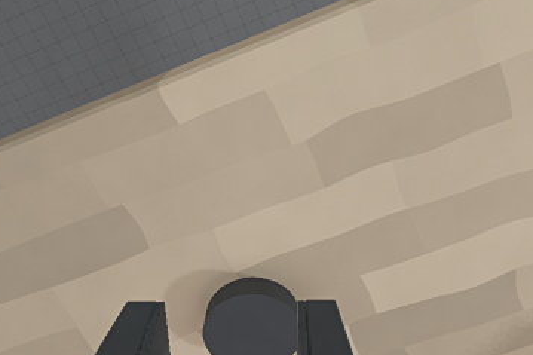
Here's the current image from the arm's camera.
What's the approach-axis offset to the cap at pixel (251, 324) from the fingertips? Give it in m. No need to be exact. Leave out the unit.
0.09
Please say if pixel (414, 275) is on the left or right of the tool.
right
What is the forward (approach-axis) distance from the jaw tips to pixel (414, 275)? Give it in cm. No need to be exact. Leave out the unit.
11
